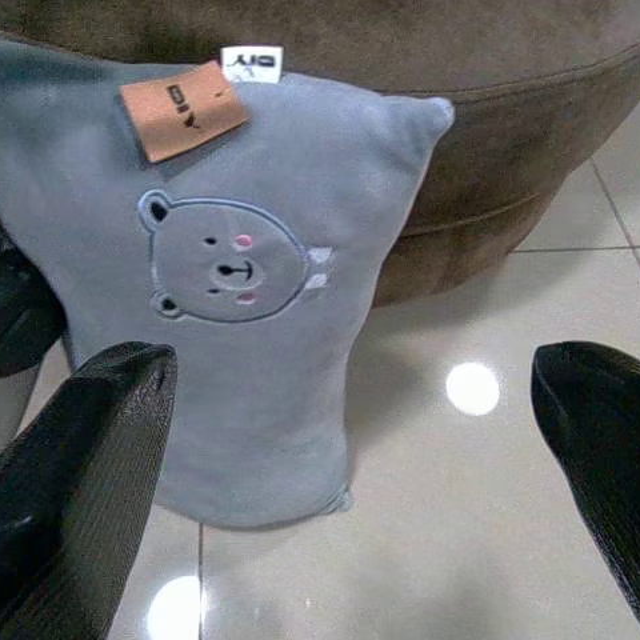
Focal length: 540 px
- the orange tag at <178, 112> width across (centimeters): 4.6
